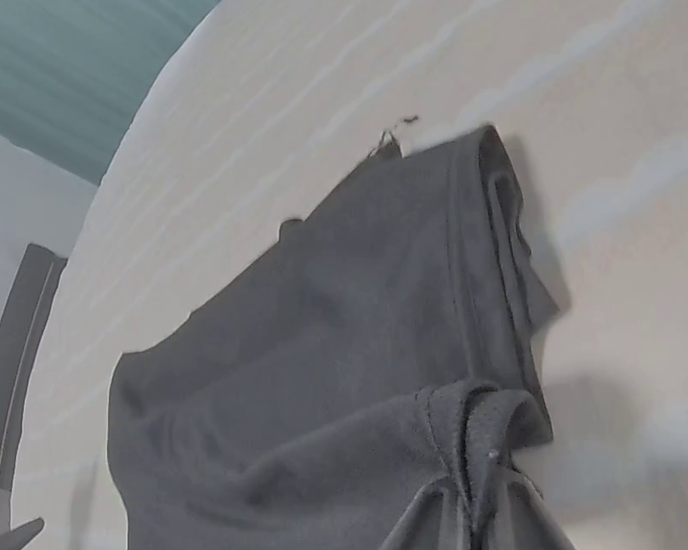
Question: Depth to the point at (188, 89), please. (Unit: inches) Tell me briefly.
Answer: Looking through the camera, the point at (188, 89) is about 30.9 in away.

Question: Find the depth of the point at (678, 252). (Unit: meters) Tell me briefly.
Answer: From where the picture was taken, the point at (678, 252) is about 0.099 m away.

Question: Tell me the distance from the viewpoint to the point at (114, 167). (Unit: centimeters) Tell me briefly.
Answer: The point at (114, 167) has a depth from the camera of 114.7 cm.

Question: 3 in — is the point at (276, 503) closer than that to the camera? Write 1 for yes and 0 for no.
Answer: 0

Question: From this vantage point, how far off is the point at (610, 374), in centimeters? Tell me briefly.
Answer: The estimated depth of the point at (610, 374) from the camera is 10.4 cm.

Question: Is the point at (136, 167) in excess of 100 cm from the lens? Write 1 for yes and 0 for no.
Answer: 0

